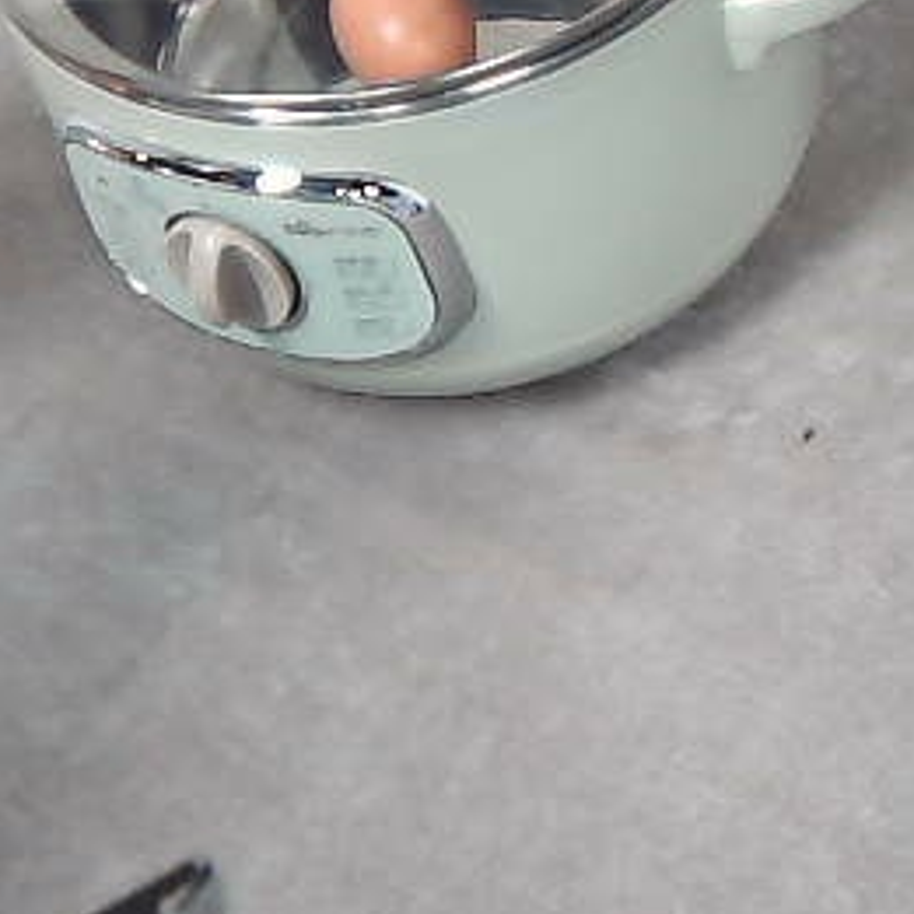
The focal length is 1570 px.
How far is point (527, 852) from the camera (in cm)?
43.3
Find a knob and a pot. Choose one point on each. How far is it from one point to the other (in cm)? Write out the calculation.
Knob: pixel (229, 267), depth ~ 43.2 cm
Pot: pixel (478, 218), depth ~ 42.3 cm
Offset across the image ~ 7.0 cm
Depth offset = 43.2 - 42.3 = 0.9 cm
Total distance = sqrt(offset across the image**2 + depth offset**2) = sqrt(7.0**2 + 0.9**2) = 7.1 cm
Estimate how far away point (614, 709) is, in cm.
45.2
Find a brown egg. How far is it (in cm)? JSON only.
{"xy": [397, 15], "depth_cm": 47.8}
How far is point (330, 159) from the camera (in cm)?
40.5
